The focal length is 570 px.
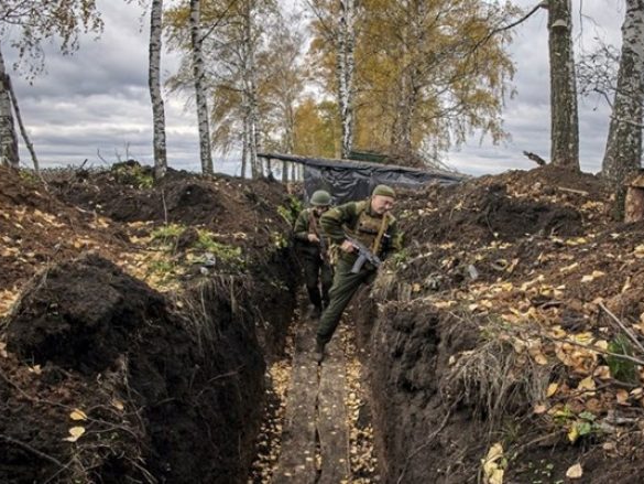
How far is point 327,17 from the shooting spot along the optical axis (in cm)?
2466

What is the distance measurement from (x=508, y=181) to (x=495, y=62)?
13678 millimetres

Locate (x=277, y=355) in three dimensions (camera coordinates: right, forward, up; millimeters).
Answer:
(-620, 8097, -1610)

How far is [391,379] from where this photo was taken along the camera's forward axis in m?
5.35

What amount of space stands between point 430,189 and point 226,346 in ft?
23.6

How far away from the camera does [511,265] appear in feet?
18.2

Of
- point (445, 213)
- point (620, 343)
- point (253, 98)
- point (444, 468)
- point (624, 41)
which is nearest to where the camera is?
point (620, 343)

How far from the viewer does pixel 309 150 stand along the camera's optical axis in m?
45.3

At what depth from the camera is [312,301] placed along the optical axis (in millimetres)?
10048

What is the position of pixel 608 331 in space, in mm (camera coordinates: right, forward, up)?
(1809, 3471, -564)

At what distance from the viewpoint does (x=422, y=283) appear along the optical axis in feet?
19.8

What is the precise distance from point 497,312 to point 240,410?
258 cm

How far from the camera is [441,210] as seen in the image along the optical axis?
879 centimetres

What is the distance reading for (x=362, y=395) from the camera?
694 cm

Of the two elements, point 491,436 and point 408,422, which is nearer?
point 491,436

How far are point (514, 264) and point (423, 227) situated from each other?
316 cm

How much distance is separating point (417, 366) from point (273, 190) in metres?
11.6

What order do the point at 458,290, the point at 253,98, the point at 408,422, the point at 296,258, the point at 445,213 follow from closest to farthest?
the point at 408,422
the point at 458,290
the point at 445,213
the point at 296,258
the point at 253,98

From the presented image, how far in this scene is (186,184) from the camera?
358 inches

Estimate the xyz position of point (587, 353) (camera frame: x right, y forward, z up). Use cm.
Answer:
(158, 328, -66)

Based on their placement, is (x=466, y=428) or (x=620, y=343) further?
(x=466, y=428)

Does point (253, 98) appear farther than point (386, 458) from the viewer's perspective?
Yes

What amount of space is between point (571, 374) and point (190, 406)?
2751mm
